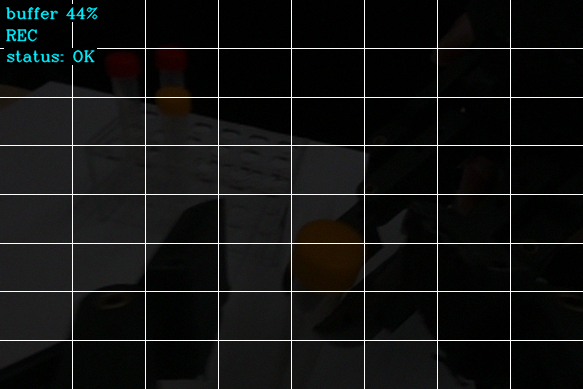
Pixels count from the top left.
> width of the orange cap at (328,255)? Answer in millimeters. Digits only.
20
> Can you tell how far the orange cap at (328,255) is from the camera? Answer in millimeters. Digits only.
112
